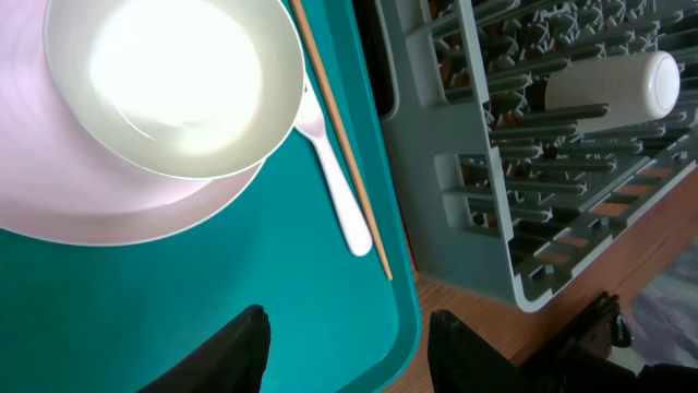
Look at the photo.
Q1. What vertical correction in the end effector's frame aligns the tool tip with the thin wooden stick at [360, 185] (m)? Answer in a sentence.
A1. The up/down move of the end effector in its own frame that lines it up with the thin wooden stick at [360, 185] is 0.045 m down.

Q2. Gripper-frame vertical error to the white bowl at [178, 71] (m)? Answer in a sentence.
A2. The up/down offset of the white bowl at [178, 71] from the tool axis, in the tool frame, is 0.047 m up.

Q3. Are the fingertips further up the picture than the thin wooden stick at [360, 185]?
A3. No.

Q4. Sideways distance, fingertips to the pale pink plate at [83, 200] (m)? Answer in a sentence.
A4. The lateral offset of the pale pink plate at [83, 200] from the gripper fingertips is 0.149 m to the left.

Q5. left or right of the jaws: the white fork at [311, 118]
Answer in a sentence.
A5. Measured against the claw, the white fork at [311, 118] lies left.

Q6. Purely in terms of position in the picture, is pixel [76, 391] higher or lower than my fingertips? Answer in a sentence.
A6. Pixel [76, 391] is lower in the picture.

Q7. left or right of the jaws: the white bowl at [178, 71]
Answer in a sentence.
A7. Compared with the jaws, the white bowl at [178, 71] is off to the left.

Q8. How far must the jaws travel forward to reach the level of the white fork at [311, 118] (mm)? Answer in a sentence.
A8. Looking down the gripper's axis, the fingertips are behind the white fork at [311, 118] by 187 mm.

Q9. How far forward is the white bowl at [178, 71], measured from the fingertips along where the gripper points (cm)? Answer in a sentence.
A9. Counting only the direction the gripper points, the white bowl at [178, 71] is ahead of the jaw tips by 15.6 cm.

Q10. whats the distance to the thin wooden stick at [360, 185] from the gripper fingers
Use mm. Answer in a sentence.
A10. Measured from the fingertips, the thin wooden stick at [360, 185] is 197 mm away.

